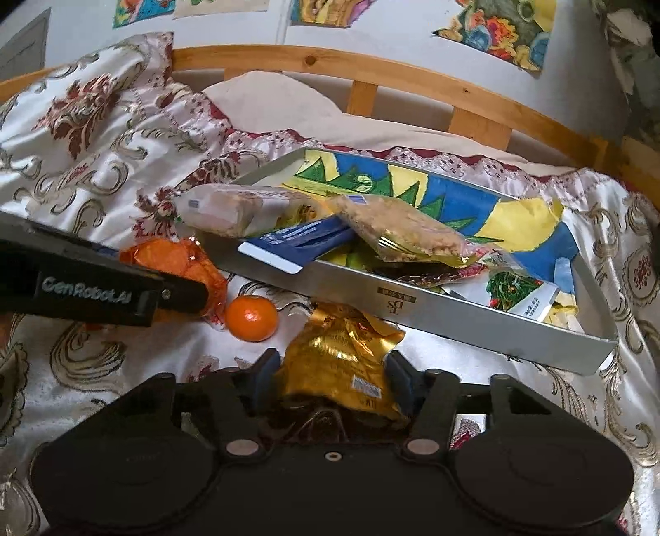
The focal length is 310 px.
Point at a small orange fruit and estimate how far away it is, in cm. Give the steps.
Location: (251, 317)
Edge pixels: (225, 318), (278, 318)
Apparent size = 278 − 225 = 53 px
Actual size ≈ 3.3 cm
Depth = focal length × actual size ÷ apparent size = 310 × 3.3 ÷ 53 = 19.3 cm
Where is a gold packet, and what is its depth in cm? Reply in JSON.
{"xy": [333, 360], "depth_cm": 14.0}
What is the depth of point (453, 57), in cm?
44.7
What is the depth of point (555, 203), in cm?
30.5
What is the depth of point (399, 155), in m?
0.412
